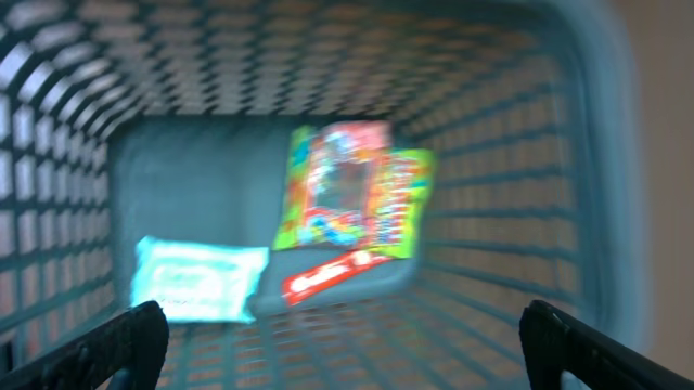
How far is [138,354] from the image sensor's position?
0.272 feet

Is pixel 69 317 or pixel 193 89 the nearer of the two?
pixel 69 317

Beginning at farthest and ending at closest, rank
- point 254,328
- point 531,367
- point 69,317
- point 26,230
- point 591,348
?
1. point 254,328
2. point 69,317
3. point 26,230
4. point 531,367
5. point 591,348

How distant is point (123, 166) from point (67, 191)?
0.297 ft

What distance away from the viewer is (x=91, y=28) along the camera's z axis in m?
0.22

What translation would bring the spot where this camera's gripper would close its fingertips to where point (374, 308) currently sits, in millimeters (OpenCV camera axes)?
(31, 99, 319)

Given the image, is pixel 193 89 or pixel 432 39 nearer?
pixel 432 39

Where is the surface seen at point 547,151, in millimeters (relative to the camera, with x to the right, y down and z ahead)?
(170, -38, 299)

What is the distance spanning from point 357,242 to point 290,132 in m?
0.15

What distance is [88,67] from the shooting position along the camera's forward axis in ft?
0.84

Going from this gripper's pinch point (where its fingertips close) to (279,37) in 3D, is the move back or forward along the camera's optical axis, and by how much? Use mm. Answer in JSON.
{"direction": "forward", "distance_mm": 158}

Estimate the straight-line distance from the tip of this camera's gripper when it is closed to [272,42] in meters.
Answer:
0.23

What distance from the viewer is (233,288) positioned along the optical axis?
0.38 metres

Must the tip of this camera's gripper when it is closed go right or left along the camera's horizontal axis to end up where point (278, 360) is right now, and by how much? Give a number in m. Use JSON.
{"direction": "left", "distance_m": 0.062}

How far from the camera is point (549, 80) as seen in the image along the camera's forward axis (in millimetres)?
290

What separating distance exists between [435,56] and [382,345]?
268mm

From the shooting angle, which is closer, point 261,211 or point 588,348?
point 588,348

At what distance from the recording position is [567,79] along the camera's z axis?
0.908 ft

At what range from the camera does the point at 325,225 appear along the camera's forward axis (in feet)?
1.36

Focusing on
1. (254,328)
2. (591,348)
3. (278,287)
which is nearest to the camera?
(591,348)

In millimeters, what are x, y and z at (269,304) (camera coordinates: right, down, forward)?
(-91, 125, 402)

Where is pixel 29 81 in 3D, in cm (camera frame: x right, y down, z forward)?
(-20.7, -7.4, 22.6)

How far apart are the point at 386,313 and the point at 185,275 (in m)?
0.22

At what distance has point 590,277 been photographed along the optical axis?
0.876ft

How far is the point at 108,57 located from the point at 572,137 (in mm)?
359

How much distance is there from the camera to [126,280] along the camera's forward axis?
35.9 centimetres

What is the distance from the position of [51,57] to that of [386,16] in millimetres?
224
